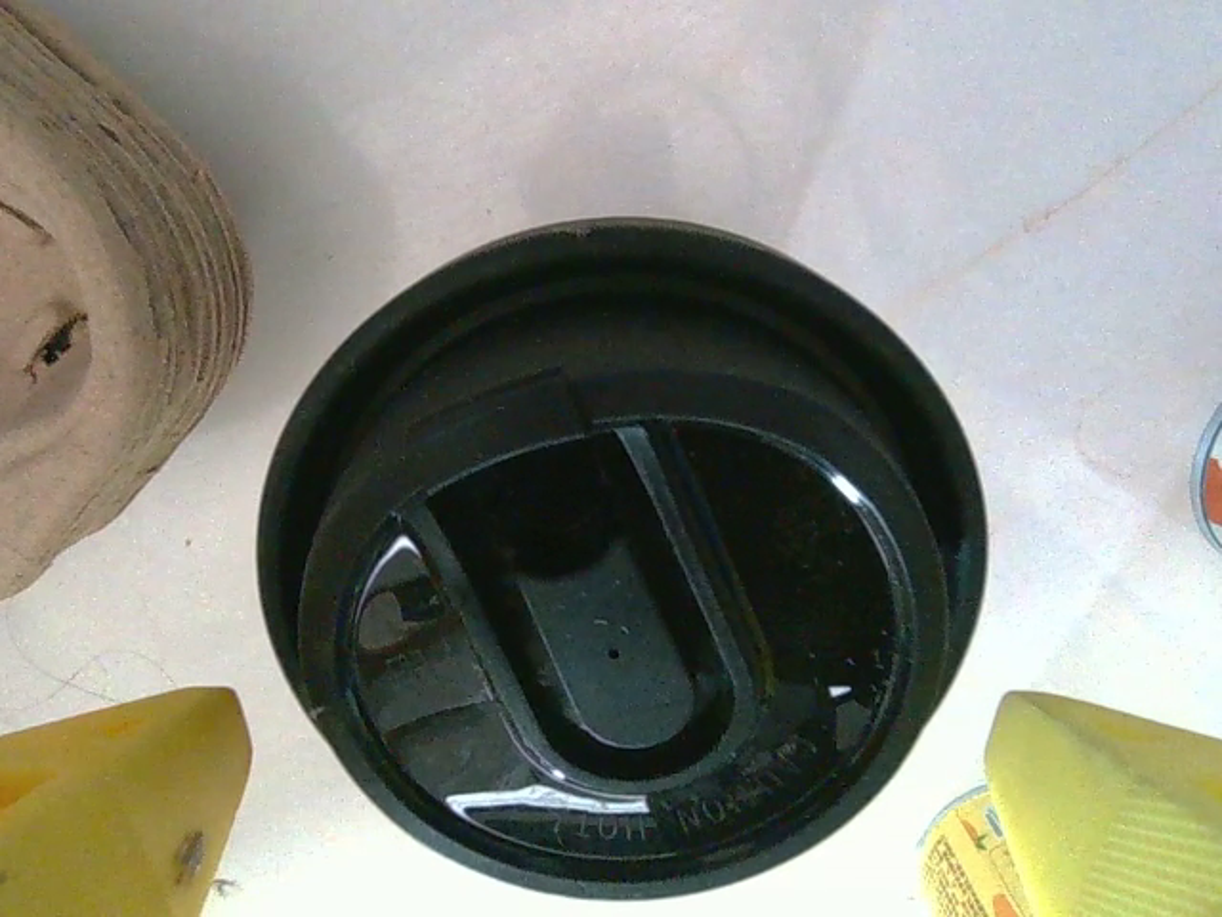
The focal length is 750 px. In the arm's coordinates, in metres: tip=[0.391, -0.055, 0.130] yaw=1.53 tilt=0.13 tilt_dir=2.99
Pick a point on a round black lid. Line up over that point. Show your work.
Round black lid: pixel (621, 530)
Spot straight below the gripper: (618, 726)
Offset right in the picture ≈ 0.001 m
Offset up in the picture ≈ 0.028 m
Picture right, in the arm's axes = (cos(yaw), sin(yaw)) = (cos(1.53), sin(1.53)) = (0.041, 0.999)
Picture up, in the arm's axes = (-sin(yaw), cos(yaw)) = (-0.999, 0.041)
Move = offset right · picture right + offset up · picture up = 0.001 · (0.041, 0.999) + 0.028 · (-0.999, 0.041) = (-0.028, 0.002) m
Goal = tip + move = (0.391, -0.055) + (-0.028, 0.002) = (0.363, -0.053) m
Distance to move = √((-0.028)² + 0.002²) = 0.028 m
Lined up already (within 0.02 m)? 0.028 ≥ 0.02, so no
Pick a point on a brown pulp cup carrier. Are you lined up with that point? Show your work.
Brown pulp cup carrier: pixel (125, 268)
Spot straight below the gripper: (618, 726)
Offset right in the picture ≈ -0.074 m
Offset up in the picture ≈ 0.052 m
Picture right, in the arm's axes = (cos(yaw), sin(yaw)) = (cos(1.53), sin(1.53)) = (0.041, 0.999)
Picture up, in the arm's axes = (-sin(yaw), cos(yaw)) = (-0.999, 0.041)
Move = offset right · picture right + offset up · picture up = -0.074 · (0.041, 0.999) + 0.052 · (-0.999, 0.041) = (-0.055, -0.072) m
Goal = tip + move = (0.391, -0.055) + (-0.055, -0.072) = (0.336, -0.127) m
Distance to move = √((-0.055)² + (-0.072)²) = 0.091 m
Lined up (within 0.02 m)? 0.091 ≥ 0.02, so no
